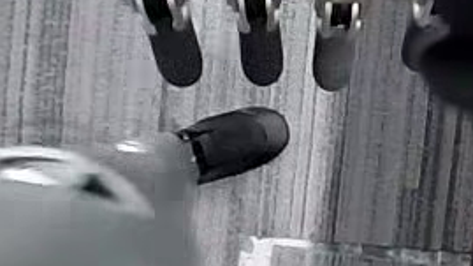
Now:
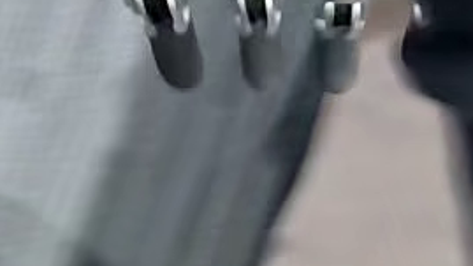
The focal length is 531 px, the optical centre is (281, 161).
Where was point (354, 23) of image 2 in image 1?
on the gripper
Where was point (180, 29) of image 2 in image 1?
on the gripper
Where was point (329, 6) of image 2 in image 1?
on the gripper
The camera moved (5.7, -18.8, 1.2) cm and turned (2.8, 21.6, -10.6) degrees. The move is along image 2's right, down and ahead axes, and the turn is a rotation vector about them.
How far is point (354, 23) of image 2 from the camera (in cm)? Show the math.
Same point in image 1: it moves with the camera, so can't triangulate
Depth ≈ 14.9 cm
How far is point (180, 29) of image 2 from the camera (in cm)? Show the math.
Same point in image 1: it moves with the camera, so can't triangulate
Depth ≈ 14.9 cm
